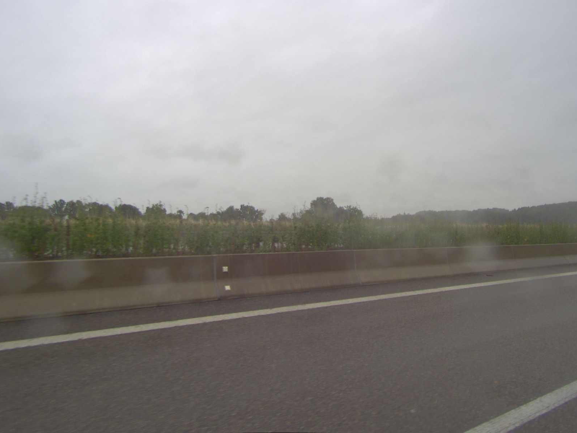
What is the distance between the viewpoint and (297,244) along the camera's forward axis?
808 cm

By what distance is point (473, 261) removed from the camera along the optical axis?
11.0m

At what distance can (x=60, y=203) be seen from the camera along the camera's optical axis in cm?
632

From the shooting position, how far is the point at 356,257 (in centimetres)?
861

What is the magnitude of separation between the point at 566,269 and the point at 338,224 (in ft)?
25.4

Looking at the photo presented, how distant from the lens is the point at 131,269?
598 cm

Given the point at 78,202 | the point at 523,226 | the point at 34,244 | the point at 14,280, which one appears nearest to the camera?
the point at 14,280

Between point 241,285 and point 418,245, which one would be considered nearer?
point 241,285

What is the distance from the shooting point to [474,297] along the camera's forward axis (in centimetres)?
688

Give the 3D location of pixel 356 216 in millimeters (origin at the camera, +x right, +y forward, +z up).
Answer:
(1864, 9756, 2)

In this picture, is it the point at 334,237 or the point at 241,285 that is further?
the point at 334,237

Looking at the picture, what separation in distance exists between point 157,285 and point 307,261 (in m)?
3.18

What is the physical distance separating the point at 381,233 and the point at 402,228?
728mm

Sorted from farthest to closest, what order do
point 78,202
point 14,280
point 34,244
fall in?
1. point 78,202
2. point 34,244
3. point 14,280

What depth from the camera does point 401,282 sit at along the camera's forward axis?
8.66 m

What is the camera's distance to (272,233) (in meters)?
7.92

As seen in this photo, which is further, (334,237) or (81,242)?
(334,237)

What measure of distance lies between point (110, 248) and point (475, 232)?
10979mm

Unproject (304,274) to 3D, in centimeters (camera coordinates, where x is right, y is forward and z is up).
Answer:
(34, 771, -122)

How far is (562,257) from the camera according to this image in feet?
45.2

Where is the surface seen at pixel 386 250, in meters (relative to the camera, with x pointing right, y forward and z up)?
(2.52, 9.14, -0.84)

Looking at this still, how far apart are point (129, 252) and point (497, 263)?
10.8 meters

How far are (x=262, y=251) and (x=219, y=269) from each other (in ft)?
3.28
